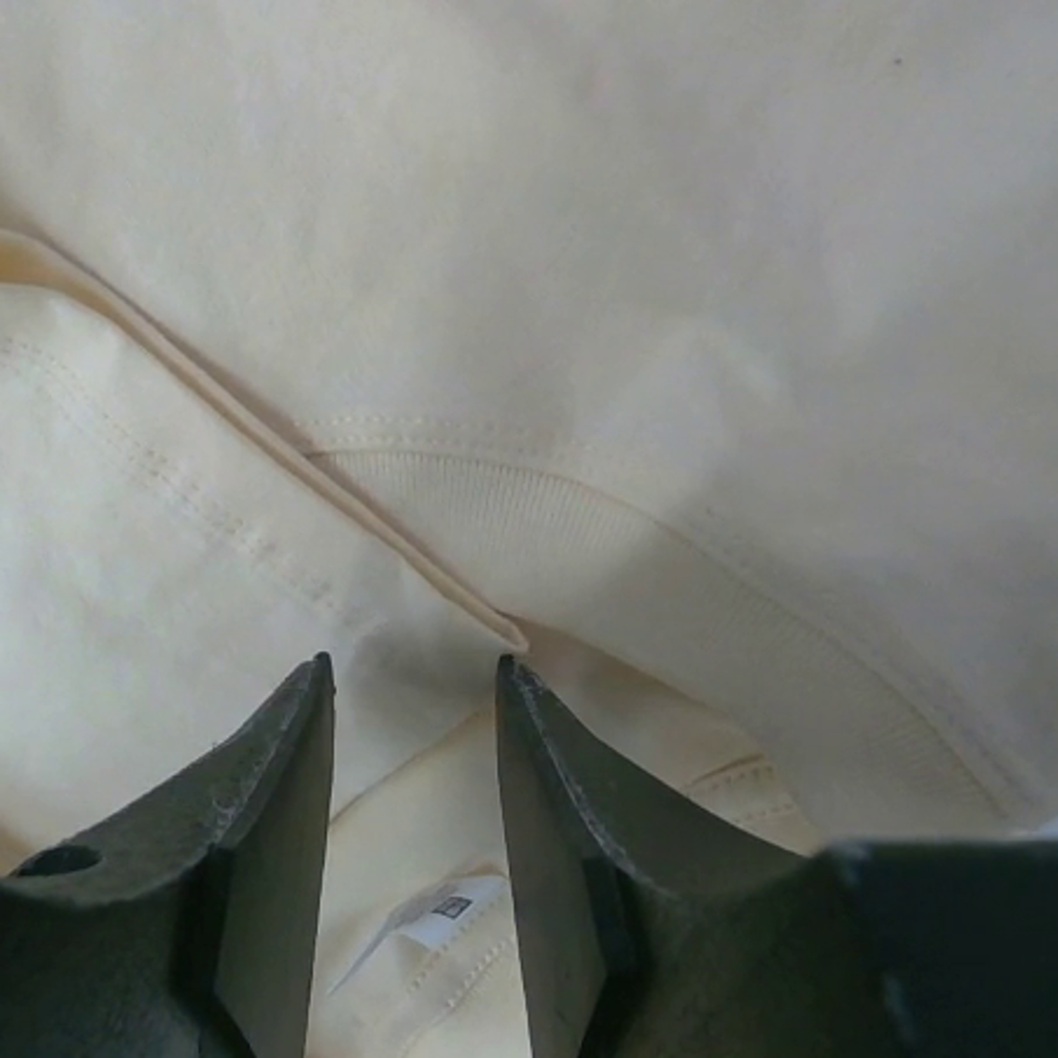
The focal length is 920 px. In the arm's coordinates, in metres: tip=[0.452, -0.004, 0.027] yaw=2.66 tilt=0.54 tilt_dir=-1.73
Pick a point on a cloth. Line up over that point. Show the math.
Cloth: at (697, 356)
Spot straight below the gripper: (429, 652)
Offset right in the picture ~ 0.040 m
Offset up in the picture ~ 0.053 m
Picture right, in the arm's axes = (cos(yaw), sin(yaw)) = (cos(2.66), sin(2.66)) = (-0.886, 0.463)
Picture up, in the arm's axes = (-sin(yaw), cos(yaw)) = (-0.463, -0.886)
Move = offset right * picture right + offset up * picture up = 0.040 * (-0.886, 0.463) + 0.053 * (-0.463, -0.886) = (-0.060, -0.028) m
New position = tip + move = (0.452, -0.004) + (-0.060, -0.028) = (0.392, -0.032) m
Length of the move = sqrt((-0.060)**2 + (-0.028)**2) = 0.066 m
Lined up before moving (within 0.02 m)? 0.066 >= 0.02, so no
